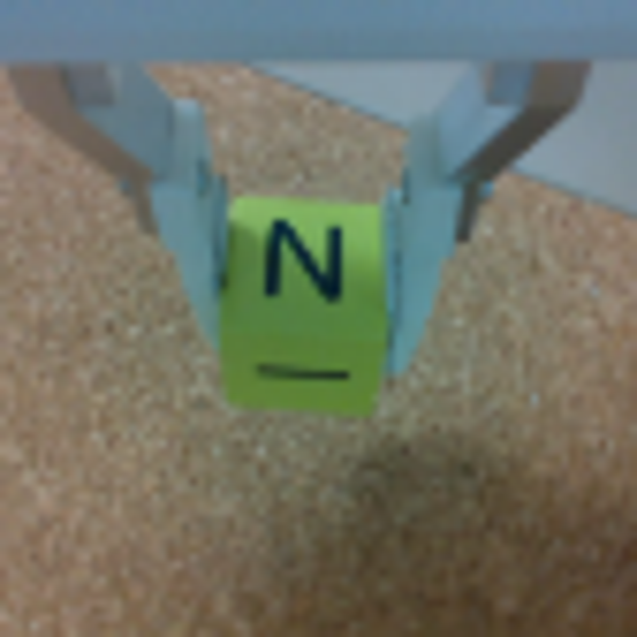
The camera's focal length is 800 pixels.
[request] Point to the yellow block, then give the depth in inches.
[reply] (x=314, y=307), 6.7 in
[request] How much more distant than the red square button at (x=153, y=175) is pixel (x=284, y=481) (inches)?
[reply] No red square button in this image
